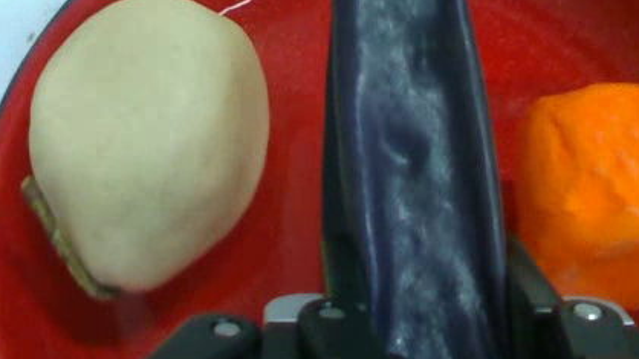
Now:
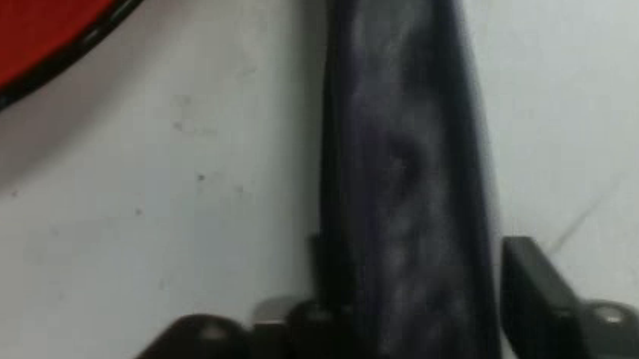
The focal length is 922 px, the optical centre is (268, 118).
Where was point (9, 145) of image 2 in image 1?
out of view
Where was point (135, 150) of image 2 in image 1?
out of view
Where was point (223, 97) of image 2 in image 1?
out of view
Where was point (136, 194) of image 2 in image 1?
out of view
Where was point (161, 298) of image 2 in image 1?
out of view
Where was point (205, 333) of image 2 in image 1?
on the gripper
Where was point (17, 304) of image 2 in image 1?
out of view
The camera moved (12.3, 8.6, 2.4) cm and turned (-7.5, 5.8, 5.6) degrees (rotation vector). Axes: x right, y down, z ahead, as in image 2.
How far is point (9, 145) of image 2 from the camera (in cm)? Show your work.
In image 1: out of view, so can't triangulate
Depth ≈ 25.0 cm
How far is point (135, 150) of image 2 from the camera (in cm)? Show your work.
In image 1: out of view, so can't triangulate
Depth ≈ 24.5 cm
